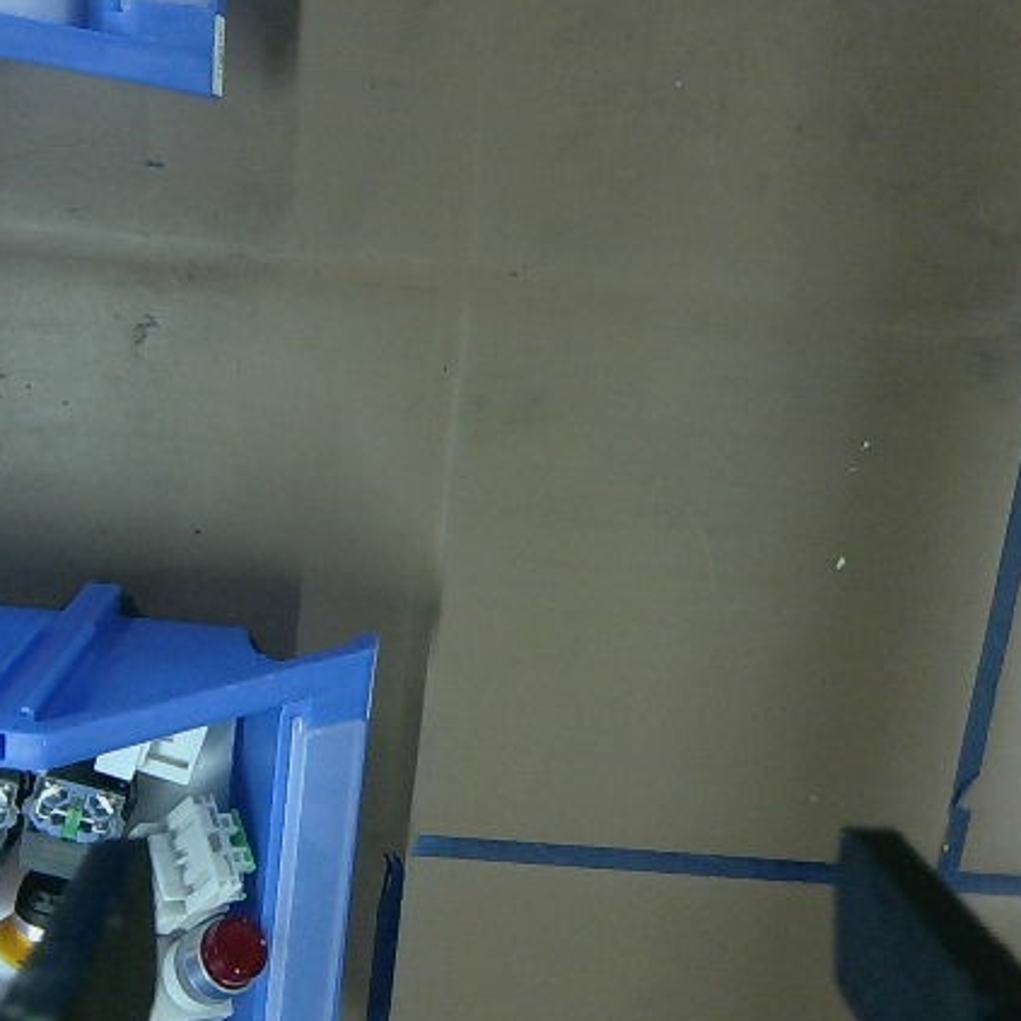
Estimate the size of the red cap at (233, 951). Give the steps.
Real span ~ 2.4 cm
Opposite edges: (215, 923), (252, 979)
Span in pixels = sqrt((252 - 215)**2 + (979 - 923)**2) = 67 px
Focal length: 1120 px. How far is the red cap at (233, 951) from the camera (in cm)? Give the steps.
Distance from the camera = focal length * real span / span in pixels = 1120 * 2.4 / 67 = 40.1 cm
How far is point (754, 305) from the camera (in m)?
0.432
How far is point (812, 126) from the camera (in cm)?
41.9
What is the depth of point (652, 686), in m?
0.462
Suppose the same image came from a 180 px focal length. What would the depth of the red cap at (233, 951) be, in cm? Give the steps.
Distance from the camera = focal length * real span / span in pixels = 180 * 2.4 / 67 = 6.4 cm
